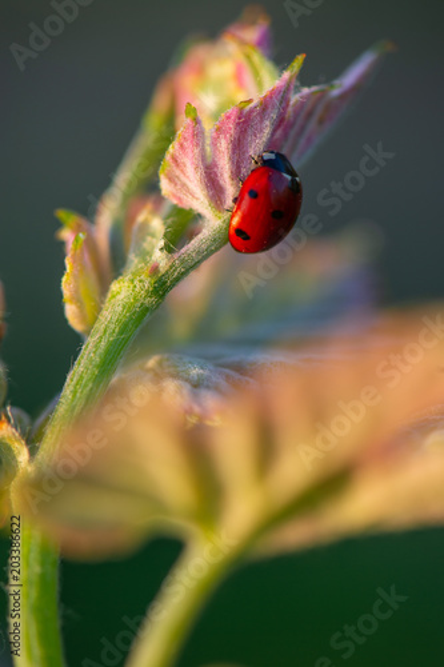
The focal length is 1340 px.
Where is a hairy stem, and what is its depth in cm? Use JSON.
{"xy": [76, 403], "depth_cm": 7.7}
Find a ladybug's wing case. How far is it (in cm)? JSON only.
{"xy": [264, 210], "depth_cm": 8.8}
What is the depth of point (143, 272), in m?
0.080
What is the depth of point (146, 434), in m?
0.078
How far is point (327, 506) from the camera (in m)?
0.087
